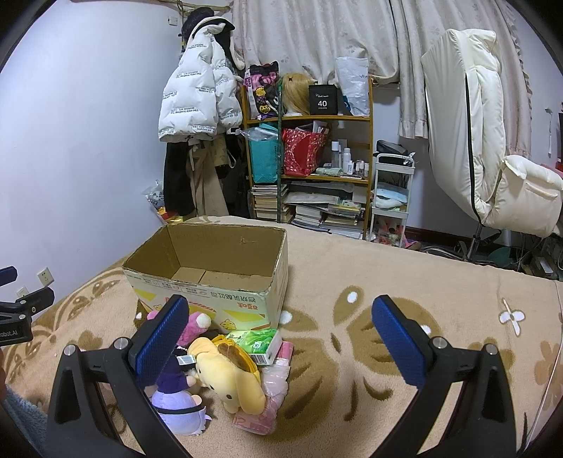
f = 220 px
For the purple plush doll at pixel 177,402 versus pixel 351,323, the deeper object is pixel 351,323.
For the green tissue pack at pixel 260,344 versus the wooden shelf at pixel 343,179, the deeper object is the wooden shelf.
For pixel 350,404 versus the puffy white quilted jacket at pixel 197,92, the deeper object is the puffy white quilted jacket at pixel 197,92.
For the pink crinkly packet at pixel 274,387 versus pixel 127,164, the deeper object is pixel 127,164.
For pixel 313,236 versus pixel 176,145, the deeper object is pixel 176,145.
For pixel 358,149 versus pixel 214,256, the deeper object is pixel 358,149.
